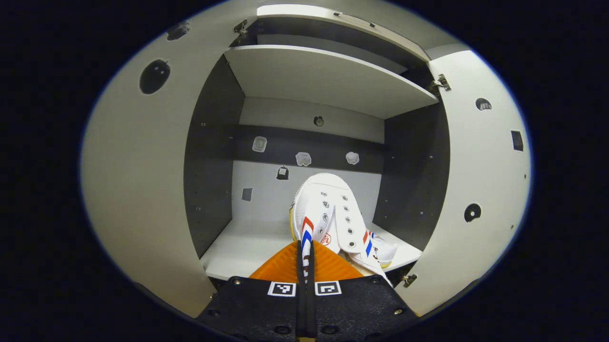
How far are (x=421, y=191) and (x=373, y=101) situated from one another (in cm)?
30.1

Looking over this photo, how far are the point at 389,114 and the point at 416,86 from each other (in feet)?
0.621

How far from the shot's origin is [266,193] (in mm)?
425

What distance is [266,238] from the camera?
342 mm

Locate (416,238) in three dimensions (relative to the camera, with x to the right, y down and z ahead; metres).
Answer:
(0.275, 0.180, 0.265)

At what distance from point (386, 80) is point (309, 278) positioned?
38.5 cm

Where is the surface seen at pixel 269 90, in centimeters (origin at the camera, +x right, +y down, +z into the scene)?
(-9.6, -26.1, 35.5)

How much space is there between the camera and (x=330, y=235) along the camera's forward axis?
0.508ft

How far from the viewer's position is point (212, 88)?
0.178 m

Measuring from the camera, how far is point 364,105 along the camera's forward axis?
1.268 ft

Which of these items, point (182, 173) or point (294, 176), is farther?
point (294, 176)

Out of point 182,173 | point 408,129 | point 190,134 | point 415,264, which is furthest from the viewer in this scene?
point 408,129

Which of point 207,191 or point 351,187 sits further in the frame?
point 351,187

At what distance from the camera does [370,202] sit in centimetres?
47.5

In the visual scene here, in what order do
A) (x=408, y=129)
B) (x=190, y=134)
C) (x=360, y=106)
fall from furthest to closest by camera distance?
(x=360, y=106) → (x=408, y=129) → (x=190, y=134)

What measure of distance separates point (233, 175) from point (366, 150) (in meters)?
0.415

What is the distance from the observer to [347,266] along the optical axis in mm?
85

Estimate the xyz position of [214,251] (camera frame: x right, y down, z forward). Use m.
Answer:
(-0.180, 0.178, 0.229)

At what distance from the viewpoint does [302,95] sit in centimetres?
37.9

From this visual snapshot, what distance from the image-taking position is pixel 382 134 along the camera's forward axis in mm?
457

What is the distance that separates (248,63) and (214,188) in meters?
0.315

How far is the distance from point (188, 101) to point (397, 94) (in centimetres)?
41.9

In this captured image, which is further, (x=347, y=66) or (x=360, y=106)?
(x=360, y=106)
